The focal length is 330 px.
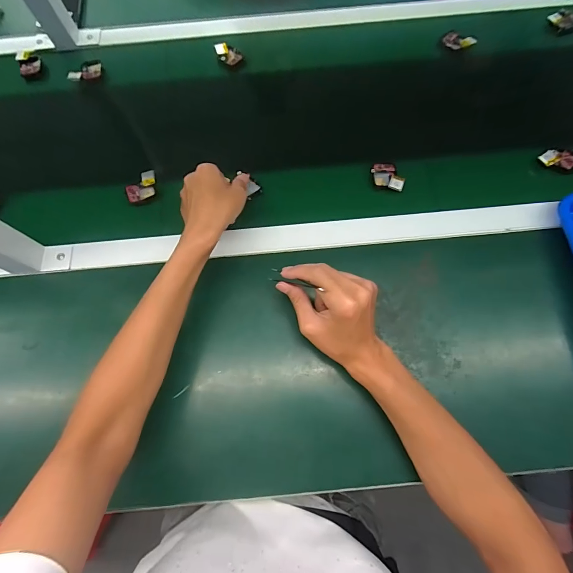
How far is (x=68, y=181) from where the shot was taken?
0.619 metres

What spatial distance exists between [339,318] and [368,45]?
53.2cm

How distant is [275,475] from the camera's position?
38.4 cm

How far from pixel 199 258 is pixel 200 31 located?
1.531ft

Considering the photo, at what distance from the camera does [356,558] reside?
0.337m

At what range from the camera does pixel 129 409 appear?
1.020 ft

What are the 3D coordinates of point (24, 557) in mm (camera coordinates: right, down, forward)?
(-166, 172, 206)

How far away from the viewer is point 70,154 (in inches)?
23.85

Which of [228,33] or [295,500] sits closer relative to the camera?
[295,500]

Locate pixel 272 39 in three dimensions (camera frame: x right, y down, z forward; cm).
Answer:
(-2.5, -43.4, 57.2)

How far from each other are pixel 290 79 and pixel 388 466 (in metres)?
0.641

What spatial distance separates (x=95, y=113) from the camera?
59.5 cm

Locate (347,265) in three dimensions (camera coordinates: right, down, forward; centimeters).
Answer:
(8.5, -2.9, 45.7)

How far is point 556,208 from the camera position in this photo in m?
0.446

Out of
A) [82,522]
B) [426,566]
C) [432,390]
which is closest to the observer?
[82,522]

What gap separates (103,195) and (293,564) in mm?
693

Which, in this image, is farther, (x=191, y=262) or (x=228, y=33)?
(x=228, y=33)

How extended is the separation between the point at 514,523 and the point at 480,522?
2.9 centimetres

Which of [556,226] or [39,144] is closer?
[556,226]

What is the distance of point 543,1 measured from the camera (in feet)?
1.930

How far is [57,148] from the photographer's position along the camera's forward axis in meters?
0.588

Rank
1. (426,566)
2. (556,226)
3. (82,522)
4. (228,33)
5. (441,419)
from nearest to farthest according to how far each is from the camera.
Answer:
(82,522) → (441,419) → (556,226) → (228,33) → (426,566)

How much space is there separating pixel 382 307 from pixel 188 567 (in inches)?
13.07
